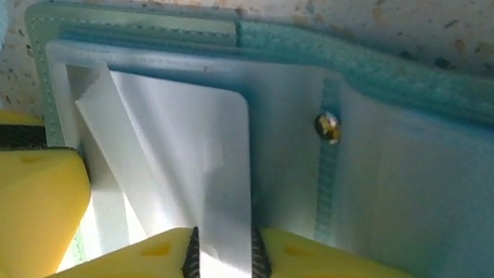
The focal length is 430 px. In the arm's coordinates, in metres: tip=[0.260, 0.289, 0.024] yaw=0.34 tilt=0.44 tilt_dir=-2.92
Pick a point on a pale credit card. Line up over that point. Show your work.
Pale credit card: pixel (195, 151)
Spot straight below the gripper: (234, 233)
Gap right in the image ≈ -0.009 m
Gap up in the image ≈ 0.020 m
Image right, in the arm's axes = (cos(yaw), sin(yaw)) = (cos(0.34), sin(0.34)) = (0.943, 0.333)
Image up, in the arm's axes = (-sin(yaw), cos(yaw)) = (-0.333, 0.943)
Move = gap right × image right + gap up × image up = -0.009 × (0.943, 0.333) + 0.020 × (-0.333, 0.943) = (-0.015, 0.016) m
New position = tip + move = (0.260, 0.289) + (-0.015, 0.016) = (0.245, 0.305) m
Length of the move = √((-0.015)² + 0.016²) = 0.022 m
Lined up to begin with (within 0.02 m)? 0.022 ≥ 0.02, so no
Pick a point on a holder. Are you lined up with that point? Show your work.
Holder: pixel (306, 43)
Spot straight below the gripper: (234, 233)
Gap right in the image ≈ 0.012 m
Gap up in the image ≈ 0.045 m
Image right, in the arm's axes = (cos(yaw), sin(yaw)) = (cos(0.34), sin(0.34)) = (0.943, 0.333)
Image up, in the arm's axes = (-sin(yaw), cos(yaw)) = (-0.333, 0.943)
Move = gap right × image right + gap up × image up = 0.012 × (0.943, 0.333) + 0.045 × (-0.333, 0.943) = (-0.004, 0.046) m
New position = tip + move = (0.260, 0.289) + (-0.004, 0.046) = (0.256, 0.335) m
Length of the move = √((-0.004)² + 0.046²) = 0.046 m
Lined up (within 0.02 m)? 0.046 ≥ 0.02, so no
